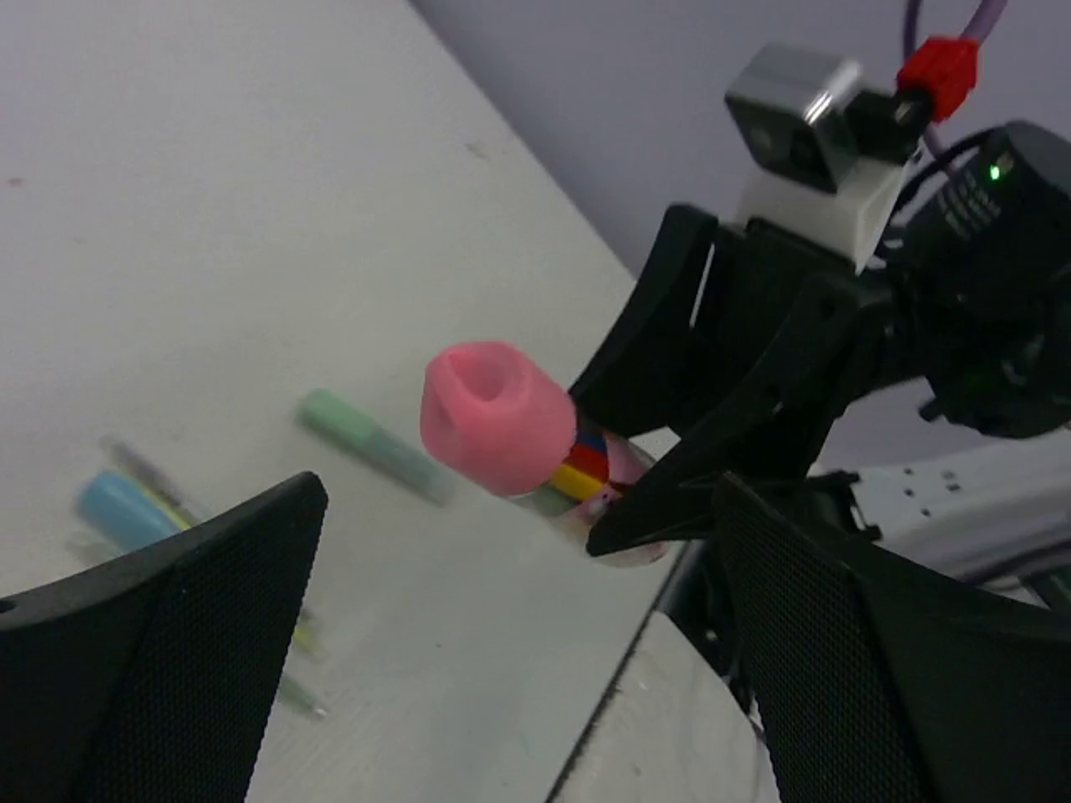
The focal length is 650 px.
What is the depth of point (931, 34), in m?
0.612
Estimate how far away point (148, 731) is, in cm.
8.4
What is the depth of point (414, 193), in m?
0.606
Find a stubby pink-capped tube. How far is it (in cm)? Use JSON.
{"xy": [499, 422], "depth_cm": 18.3}
